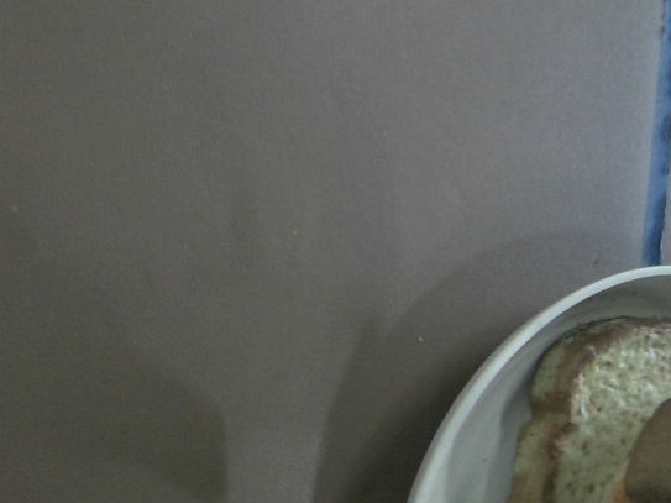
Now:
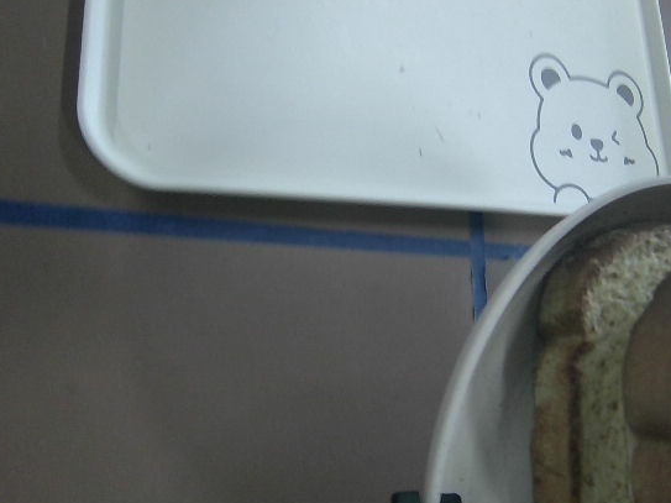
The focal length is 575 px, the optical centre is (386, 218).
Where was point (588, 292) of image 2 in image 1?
moved
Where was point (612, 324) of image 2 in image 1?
moved
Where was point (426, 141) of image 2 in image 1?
out of view
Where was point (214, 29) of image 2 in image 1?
out of view
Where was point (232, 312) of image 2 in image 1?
out of view
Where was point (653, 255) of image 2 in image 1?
moved
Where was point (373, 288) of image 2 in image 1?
out of view
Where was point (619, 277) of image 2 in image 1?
moved
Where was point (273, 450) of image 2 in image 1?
out of view
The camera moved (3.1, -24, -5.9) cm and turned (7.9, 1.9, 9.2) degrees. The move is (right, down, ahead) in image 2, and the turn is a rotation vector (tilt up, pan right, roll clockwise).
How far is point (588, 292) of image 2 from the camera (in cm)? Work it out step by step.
Same point in image 1: it moved, so can't triangulate
Estimated depth ≈ 17.7 cm
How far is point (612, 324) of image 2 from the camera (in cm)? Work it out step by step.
Same point in image 1: it moved, so can't triangulate
Estimated depth ≈ 17.5 cm
